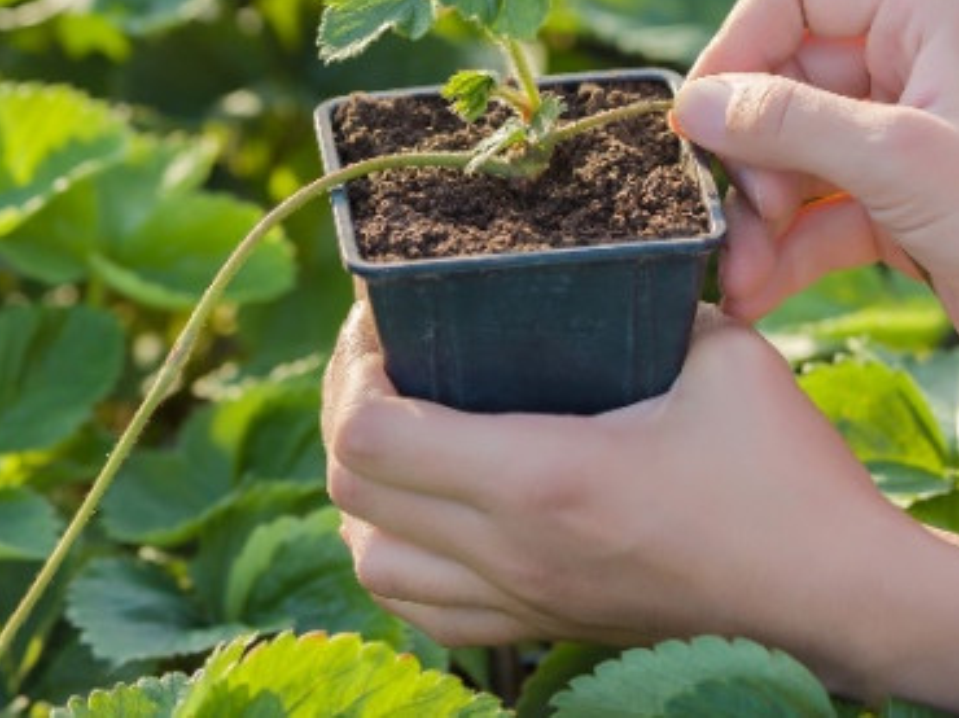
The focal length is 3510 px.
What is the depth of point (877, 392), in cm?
92.6
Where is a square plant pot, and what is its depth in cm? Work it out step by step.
Location: (535, 304)
Opposite edges: (369, 299), (695, 304)
Apparent size = √((695 - 369)² + (304 - 299)²) = 326 px
True size ≈ 7.6 cm
Distance from the camera = focal length · true size / apparent size = 3510 · 7.6 / 326 = 81.8 cm
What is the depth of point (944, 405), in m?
0.950
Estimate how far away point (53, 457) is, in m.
1.013
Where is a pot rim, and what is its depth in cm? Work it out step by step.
Location: (532, 255)
Opposite edges: (330, 198), (719, 198)
Apparent size = 719 - 330 = 389 px
True size ≈ 8.8 cm
Distance from the camera = focal length · true size / apparent size = 3510 · 8.8 / 389 = 79.4 cm
